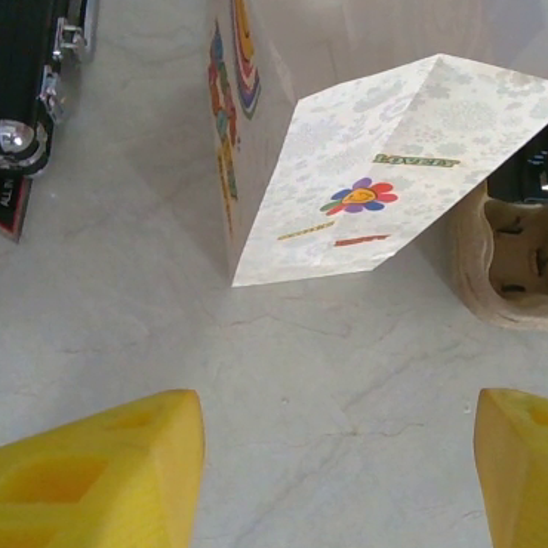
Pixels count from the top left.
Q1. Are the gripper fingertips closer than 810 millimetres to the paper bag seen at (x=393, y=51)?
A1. Yes.

